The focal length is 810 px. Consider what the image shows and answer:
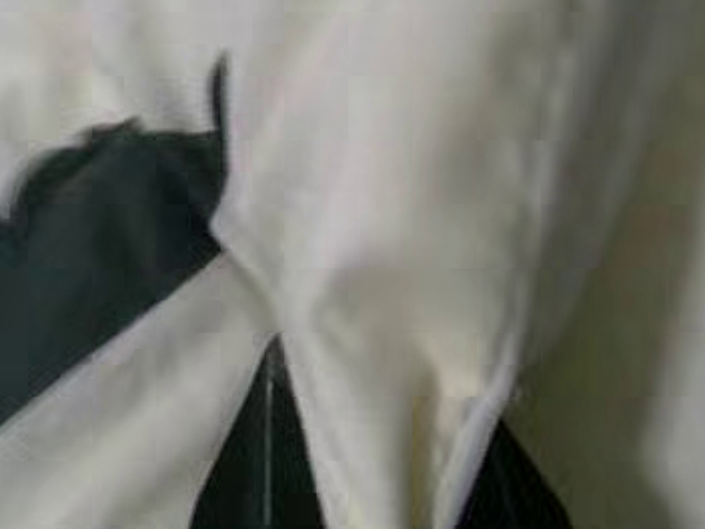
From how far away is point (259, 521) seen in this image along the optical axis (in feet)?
0.23

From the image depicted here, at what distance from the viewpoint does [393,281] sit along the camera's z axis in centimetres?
8.3

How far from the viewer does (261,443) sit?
73 mm

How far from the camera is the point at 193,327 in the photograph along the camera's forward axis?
0.335ft

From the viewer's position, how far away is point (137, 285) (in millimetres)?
108

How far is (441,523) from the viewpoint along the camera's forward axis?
72 millimetres

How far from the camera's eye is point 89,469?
0.10 meters

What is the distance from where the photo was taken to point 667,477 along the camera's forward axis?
0.10m

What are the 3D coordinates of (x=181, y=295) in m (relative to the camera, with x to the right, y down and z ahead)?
(-0.022, 0.004, 0.104)

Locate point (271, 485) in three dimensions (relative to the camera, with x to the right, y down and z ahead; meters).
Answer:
(-0.007, 0.019, 0.071)

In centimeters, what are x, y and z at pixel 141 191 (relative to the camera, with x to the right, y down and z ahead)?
(-3.0, -1.0, 11.2)

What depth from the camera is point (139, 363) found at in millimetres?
102
